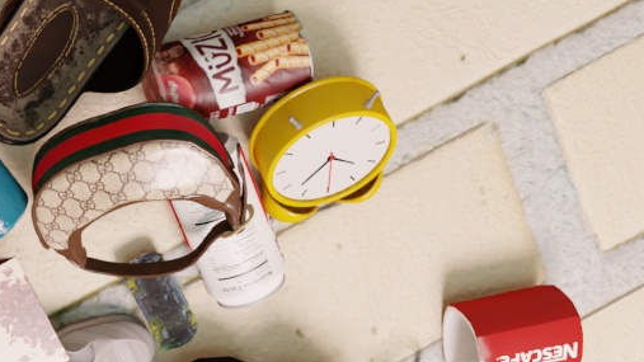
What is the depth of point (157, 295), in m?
0.970
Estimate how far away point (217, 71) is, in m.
0.865
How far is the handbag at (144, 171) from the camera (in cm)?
88.1
